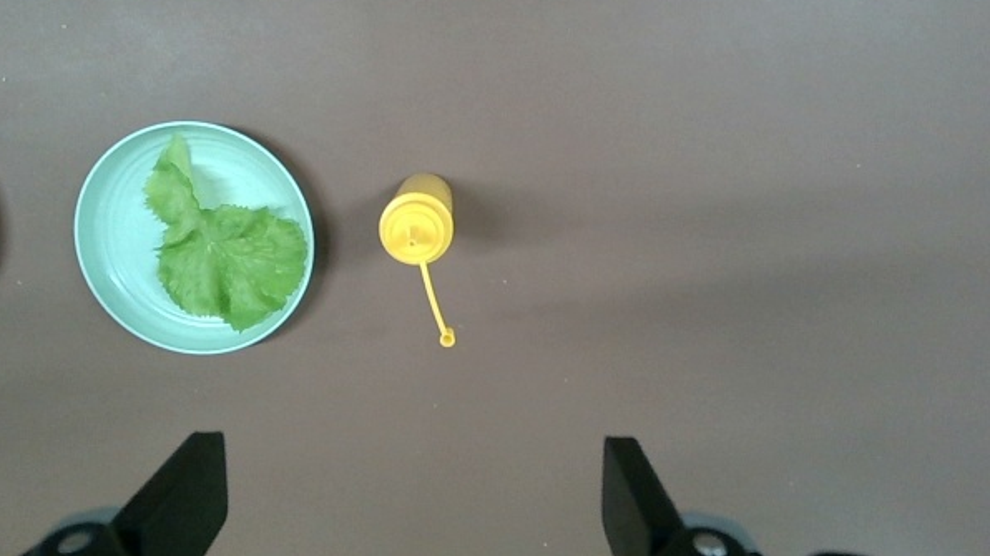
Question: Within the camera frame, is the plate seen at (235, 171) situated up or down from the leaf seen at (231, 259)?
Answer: up

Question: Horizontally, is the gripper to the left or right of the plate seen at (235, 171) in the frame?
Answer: right

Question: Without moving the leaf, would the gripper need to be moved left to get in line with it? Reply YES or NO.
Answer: YES

